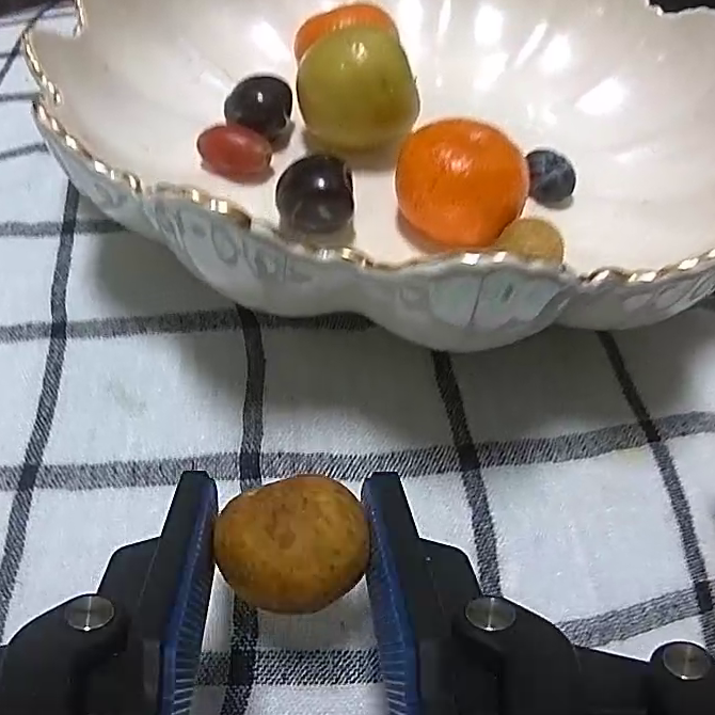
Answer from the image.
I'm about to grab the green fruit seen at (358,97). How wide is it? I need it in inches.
About 1.7in, judging by the image.
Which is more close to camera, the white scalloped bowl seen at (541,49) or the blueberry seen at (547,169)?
The blueberry, it seems.
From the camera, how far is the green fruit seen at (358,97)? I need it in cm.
It's roughly 22.2cm from the lens.
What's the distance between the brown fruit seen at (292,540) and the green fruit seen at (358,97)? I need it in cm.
About 16.9cm.
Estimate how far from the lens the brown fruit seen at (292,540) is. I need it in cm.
Roughly 10.1cm.
